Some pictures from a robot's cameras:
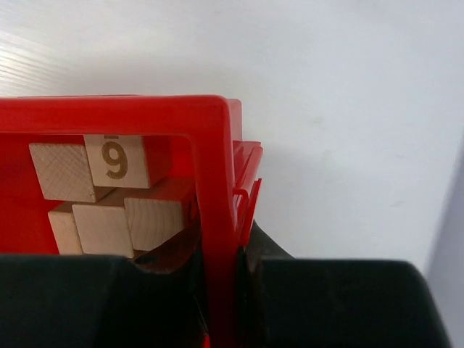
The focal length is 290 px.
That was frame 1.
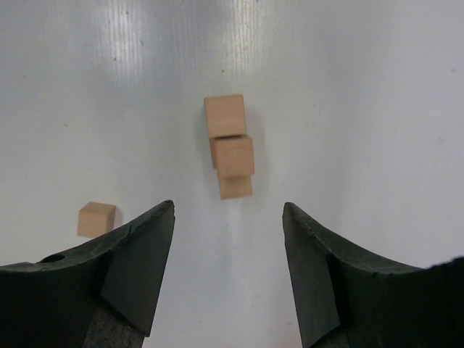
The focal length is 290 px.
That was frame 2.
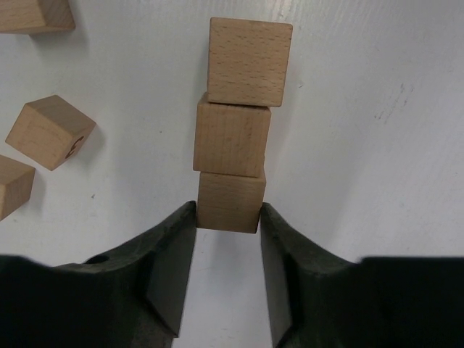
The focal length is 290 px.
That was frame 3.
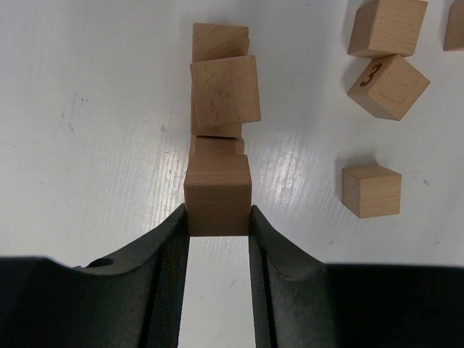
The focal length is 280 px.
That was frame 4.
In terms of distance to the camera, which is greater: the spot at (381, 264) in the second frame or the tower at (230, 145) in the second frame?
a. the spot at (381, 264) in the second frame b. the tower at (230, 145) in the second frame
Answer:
b. the tower at (230, 145) in the second frame
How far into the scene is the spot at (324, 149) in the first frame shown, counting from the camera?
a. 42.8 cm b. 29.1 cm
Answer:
b. 29.1 cm
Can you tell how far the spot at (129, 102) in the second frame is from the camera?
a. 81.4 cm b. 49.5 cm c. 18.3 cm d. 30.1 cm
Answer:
d. 30.1 cm
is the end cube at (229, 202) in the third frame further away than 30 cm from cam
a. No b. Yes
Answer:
a. No
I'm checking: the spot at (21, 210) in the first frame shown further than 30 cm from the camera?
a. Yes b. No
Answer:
b. No
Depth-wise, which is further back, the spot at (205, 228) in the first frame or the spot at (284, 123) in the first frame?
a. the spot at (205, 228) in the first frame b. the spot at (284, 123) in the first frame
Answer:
b. the spot at (284, 123) in the first frame
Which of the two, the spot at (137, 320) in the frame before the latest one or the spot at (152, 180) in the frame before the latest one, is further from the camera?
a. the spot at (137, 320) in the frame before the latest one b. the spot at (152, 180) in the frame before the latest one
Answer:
b. the spot at (152, 180) in the frame before the latest one
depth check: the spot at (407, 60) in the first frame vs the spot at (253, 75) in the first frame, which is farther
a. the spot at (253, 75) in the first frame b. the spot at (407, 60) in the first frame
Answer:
b. the spot at (407, 60) in the first frame
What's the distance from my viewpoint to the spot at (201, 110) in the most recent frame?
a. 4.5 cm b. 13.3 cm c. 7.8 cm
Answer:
b. 13.3 cm
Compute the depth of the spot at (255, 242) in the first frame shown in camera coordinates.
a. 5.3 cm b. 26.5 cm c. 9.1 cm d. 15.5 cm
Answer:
c. 9.1 cm
